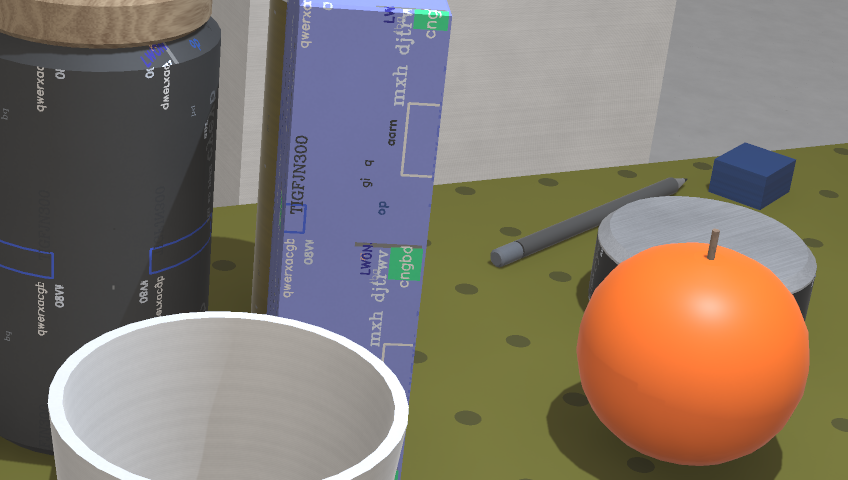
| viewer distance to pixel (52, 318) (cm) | 48.7 |
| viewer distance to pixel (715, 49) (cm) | 352.1 |
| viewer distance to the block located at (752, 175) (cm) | 74.6 |
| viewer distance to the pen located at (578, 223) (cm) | 70.0 |
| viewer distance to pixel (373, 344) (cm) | 45.6 |
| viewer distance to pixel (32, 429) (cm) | 50.6 |
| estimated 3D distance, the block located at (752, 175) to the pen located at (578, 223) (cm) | 9.9 |
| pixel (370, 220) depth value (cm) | 43.9 |
